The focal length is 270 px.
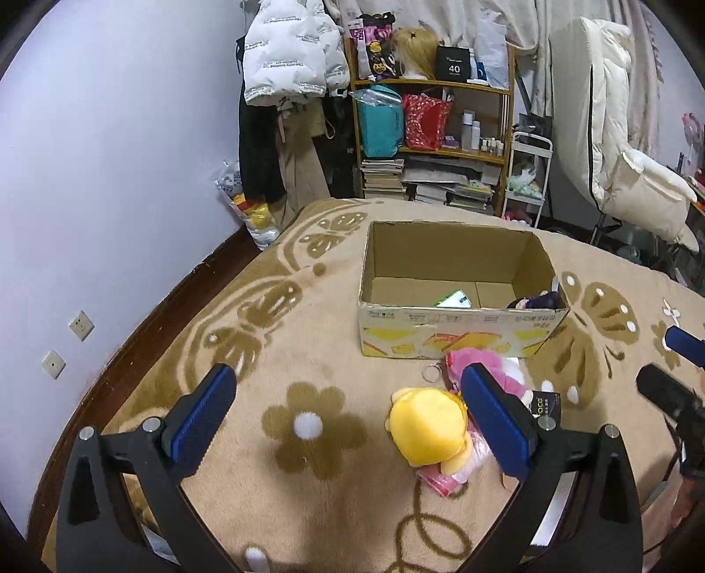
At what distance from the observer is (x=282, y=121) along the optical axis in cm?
95.6

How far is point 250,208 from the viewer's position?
117.1 cm

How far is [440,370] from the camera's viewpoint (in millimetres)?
321

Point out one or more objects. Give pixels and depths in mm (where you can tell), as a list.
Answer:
- metal key ring [431,373]
- cardboard box [458,329]: 274 mm
- round yellow plush [427,430]: 227 mm
- bed [308,318]: 399 mm
- dark plush [539,302]: 261 mm
- green-and-white pack [454,300]

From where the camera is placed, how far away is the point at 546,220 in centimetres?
122.4

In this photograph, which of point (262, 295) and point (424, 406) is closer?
point (424, 406)

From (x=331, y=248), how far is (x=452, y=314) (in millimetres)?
331

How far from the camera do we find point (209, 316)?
0.431 meters

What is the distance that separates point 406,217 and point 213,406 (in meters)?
0.590

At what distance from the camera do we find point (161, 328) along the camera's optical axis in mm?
999

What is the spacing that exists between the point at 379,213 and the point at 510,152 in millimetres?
781

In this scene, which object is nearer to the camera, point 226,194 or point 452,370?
point 452,370

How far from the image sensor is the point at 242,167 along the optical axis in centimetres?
104.0

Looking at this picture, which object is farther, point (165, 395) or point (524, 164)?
point (524, 164)

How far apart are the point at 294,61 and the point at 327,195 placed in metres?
0.663

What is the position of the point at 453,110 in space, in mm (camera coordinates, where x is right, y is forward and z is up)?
(493, 1019, 836)

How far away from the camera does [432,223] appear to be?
0.347m

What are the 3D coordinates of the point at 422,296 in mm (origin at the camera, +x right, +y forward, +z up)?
(111, 403, -14)
